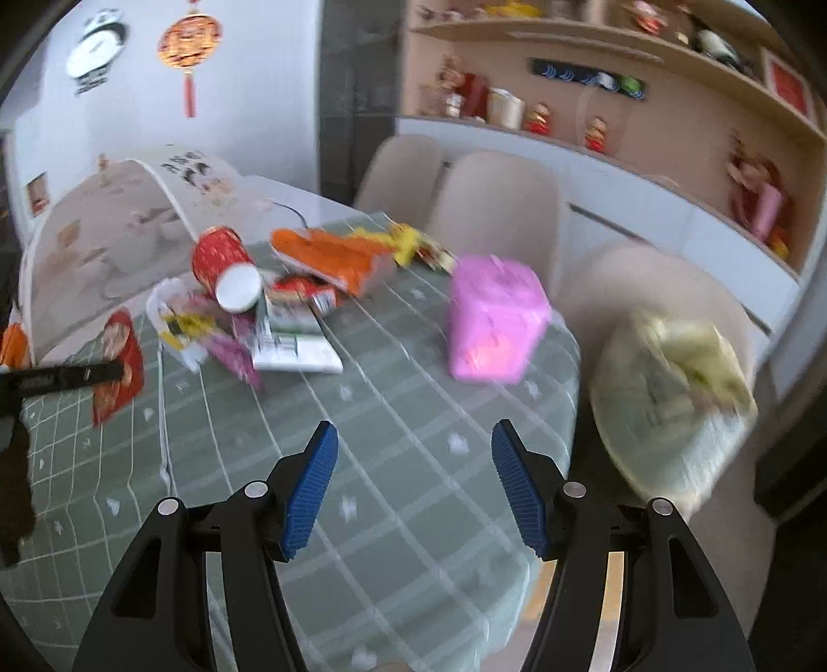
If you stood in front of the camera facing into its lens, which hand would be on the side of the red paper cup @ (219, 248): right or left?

right

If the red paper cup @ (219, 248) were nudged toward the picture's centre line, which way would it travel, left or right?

right

